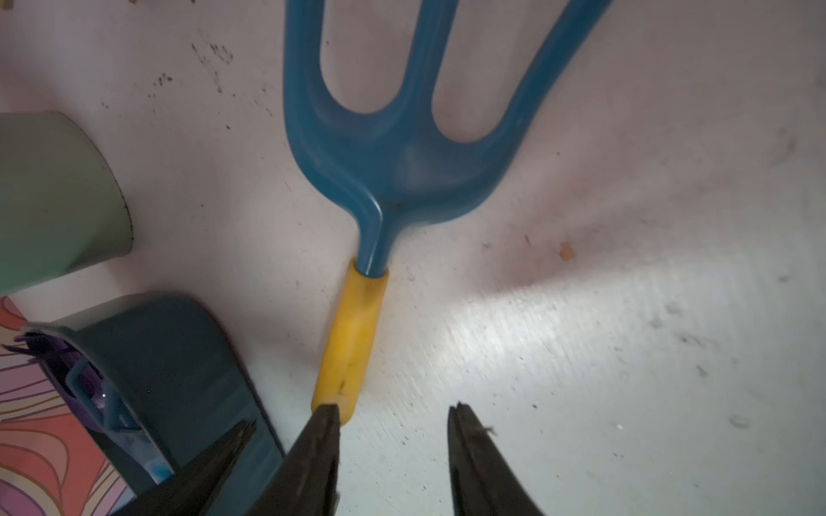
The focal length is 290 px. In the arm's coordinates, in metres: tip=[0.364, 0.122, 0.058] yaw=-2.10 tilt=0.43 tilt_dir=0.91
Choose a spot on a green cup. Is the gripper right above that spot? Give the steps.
Green cup: pixel (64, 213)
Going straight down, the gripper lands at: (445, 335)
Gap right in the image ≈ -0.242 m
Gap up in the image ≈ 0.035 m
Image right, in the arm's axes = (cos(yaw), sin(yaw)) = (cos(-2.10), sin(-2.10)) = (-0.505, -0.863)
Image up, in the arm's axes = (-sin(yaw), cos(yaw)) = (0.863, -0.505)
Move = gap right · image right + gap up · image up = -0.242 · (-0.505, -0.863) + 0.035 · (0.863, -0.505) = (0.152, 0.191) m
Target = tip + move = (0.364, 0.122) + (0.152, 0.191) = (0.516, 0.313) m
Length of the move = √(0.152² + 0.191²) = 0.244 m
Lined up (within 0.02 m)? 0.244 ≥ 0.02, so no
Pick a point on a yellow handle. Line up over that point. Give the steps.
Yellow handle: pixel (345, 359)
Going straight down, the gripper lands at: (445, 335)
Gap right in the image ≈ -0.042 m
Gap up in the image ≈ -0.012 m
Image right, in the arm's axes = (cos(yaw), sin(yaw)) = (cos(-2.10), sin(-2.10)) = (-0.505, -0.863)
Image up, in the arm's axes = (-sin(yaw), cos(yaw)) = (0.863, -0.505)
Move = gap right · image right + gap up · image up = -0.042 · (-0.505, -0.863) + (-0.012) · (0.863, -0.505) = (0.011, 0.042) m
Target = tip + move = (0.364, 0.122) + (0.011, 0.042) = (0.375, 0.164) m
Length of the move = √(0.011² + 0.042²) = 0.043 m
Lined up before moving (within 0.02 m)? 0.043 ≥ 0.02, so no
